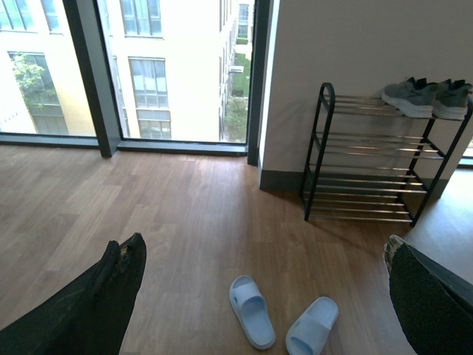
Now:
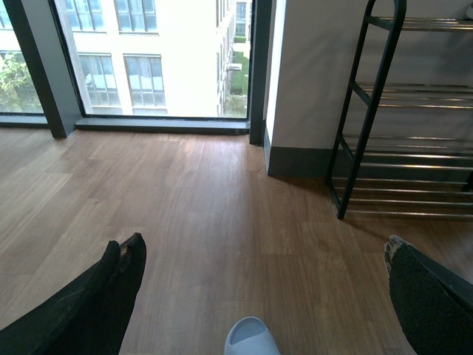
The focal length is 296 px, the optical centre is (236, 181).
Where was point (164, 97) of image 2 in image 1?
[167, 99]
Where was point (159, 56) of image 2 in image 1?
[163, 60]
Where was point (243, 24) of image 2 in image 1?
[245, 26]
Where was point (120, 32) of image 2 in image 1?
[126, 35]
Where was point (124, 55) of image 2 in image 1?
[129, 57]
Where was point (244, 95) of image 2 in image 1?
[247, 98]
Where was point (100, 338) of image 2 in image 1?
on the gripper
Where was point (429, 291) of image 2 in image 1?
on the gripper
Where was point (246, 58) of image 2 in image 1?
[249, 61]
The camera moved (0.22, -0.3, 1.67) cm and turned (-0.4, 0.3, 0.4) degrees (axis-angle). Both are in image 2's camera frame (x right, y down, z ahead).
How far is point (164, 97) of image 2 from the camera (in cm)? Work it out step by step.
In image 1: (167, 99)
Lens distortion: small
Corrected for the turn = (167, 99) rotated by (0.4, -0.3, -0.4) degrees = (165, 97)
Shift in x = 165 - 164 = 1 px, too small to triangulate
Depth by eye ≈ 139.4 cm
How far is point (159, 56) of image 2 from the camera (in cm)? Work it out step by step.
In image 1: (163, 60)
Lens distortion: small
Corrected for the turn = (163, 60) rotated by (0.4, -0.3, -0.4) degrees = (160, 58)
Shift in y = 58 - 56 = 2 px, too small to triangulate
Depth by eye ≈ 129.4 cm
